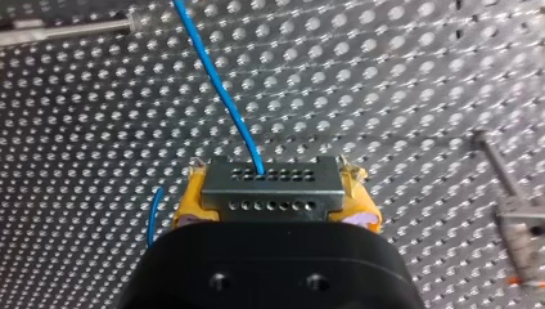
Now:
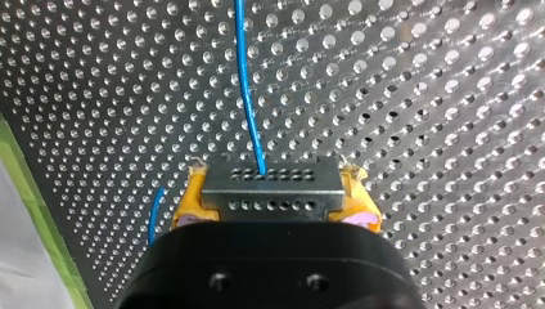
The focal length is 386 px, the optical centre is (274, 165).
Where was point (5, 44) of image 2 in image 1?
out of view
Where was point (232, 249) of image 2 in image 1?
on the gripper
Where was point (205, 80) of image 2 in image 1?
[80, 173]
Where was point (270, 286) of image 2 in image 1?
on the gripper
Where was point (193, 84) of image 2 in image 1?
[73, 175]
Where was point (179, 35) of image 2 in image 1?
[60, 139]
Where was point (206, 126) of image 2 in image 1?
[84, 207]
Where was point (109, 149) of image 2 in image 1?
[11, 219]
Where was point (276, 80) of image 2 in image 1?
[132, 178]
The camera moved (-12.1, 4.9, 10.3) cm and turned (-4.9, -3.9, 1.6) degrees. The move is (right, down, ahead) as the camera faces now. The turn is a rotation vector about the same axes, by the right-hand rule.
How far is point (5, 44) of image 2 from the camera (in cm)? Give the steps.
Match in image 1: out of view, so can't triangulate
Depth by eye ≈ 37.8 cm
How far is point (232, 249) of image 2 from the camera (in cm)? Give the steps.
Match in image 1: it moves with the camera, so can't triangulate
Depth by eye ≈ 8.2 cm
